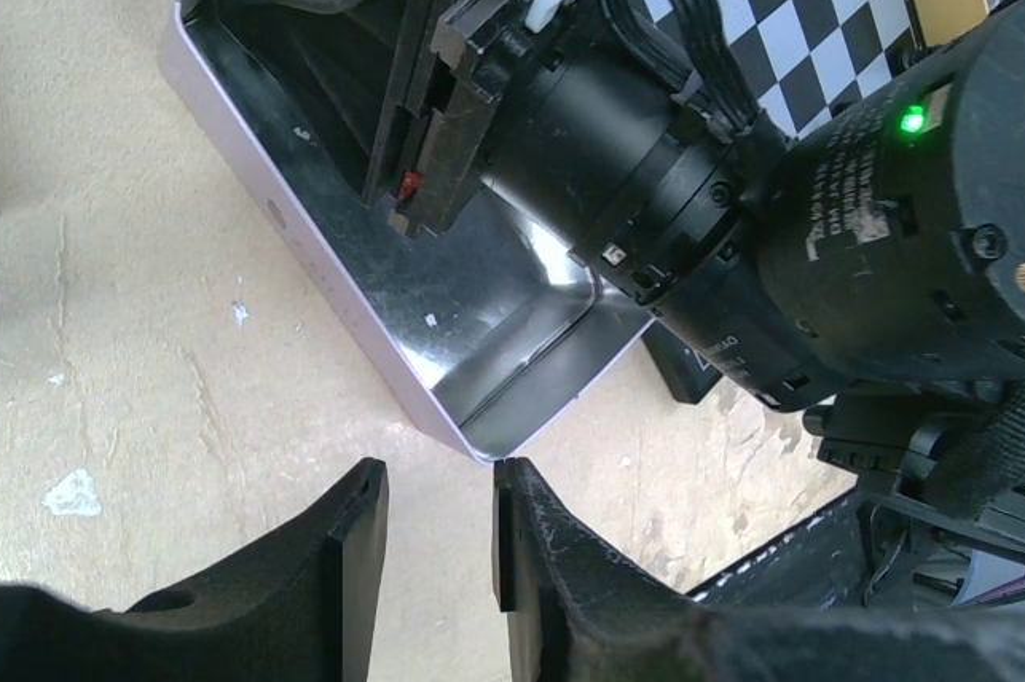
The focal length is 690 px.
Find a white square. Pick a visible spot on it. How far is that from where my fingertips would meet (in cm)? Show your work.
Where the fingertips would meet: pixel (449, 473), depth ≈ 14.8 cm
White square: pixel (781, 32), depth ≈ 36.1 cm
Forward = object depth - fingertip depth = 36.1 - 14.8 = 21.3 cm
Right of the fingertips ≈ 16.5 cm
Down from the fingertips ≈ -19.7 cm
Total distance = √(forward² + right² + down²) = √(21.3² + 16.5² + (-19.7)²) = 33.4 cm
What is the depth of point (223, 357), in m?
0.257
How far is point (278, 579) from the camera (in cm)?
8.1
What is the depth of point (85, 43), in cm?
22.3
